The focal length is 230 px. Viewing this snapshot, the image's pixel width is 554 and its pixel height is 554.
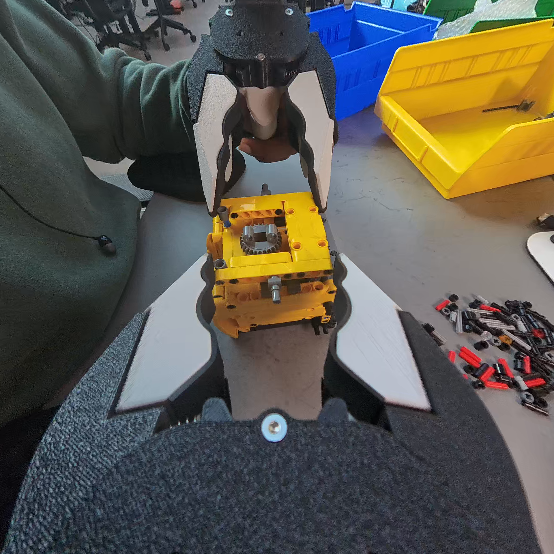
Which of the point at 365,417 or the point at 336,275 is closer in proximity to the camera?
the point at 365,417

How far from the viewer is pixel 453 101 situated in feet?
1.308

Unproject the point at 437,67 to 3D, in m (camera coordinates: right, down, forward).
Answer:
(0.243, -0.317, 0.353)

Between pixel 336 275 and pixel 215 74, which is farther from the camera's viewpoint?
pixel 215 74

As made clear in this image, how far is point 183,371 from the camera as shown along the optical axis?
0.221ft

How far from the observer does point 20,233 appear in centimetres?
17.6

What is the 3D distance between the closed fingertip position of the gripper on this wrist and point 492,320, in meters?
0.226

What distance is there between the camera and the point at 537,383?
193 mm

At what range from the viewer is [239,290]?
149 mm

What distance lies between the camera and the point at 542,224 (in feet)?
0.934

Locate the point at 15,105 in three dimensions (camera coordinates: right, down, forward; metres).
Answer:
(-0.222, -0.146, 0.198)

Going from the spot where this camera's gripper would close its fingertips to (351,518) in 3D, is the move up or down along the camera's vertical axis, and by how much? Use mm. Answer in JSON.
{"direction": "down", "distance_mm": 56}

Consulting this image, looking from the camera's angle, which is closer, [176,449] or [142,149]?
[176,449]

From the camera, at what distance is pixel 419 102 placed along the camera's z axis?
15.20 inches

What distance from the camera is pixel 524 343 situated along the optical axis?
0.210 meters

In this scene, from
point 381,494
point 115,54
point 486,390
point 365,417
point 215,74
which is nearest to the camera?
point 381,494

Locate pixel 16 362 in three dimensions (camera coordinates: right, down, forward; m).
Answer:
(-0.193, 0.063, 0.172)

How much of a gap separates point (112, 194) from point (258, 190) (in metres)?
0.194

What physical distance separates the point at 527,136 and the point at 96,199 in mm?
472

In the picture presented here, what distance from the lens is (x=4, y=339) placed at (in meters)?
0.160

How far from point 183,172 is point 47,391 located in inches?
11.86

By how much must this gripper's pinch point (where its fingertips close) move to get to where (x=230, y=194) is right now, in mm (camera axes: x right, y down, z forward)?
(-69, -109, 193)

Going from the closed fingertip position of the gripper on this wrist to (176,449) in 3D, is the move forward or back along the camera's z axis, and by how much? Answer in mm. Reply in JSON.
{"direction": "back", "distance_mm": 105}

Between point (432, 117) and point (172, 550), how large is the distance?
576 mm

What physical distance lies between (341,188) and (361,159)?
8.3 cm

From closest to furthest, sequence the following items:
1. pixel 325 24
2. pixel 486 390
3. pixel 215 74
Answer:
pixel 215 74 < pixel 486 390 < pixel 325 24

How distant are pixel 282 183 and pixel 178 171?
15.7 cm
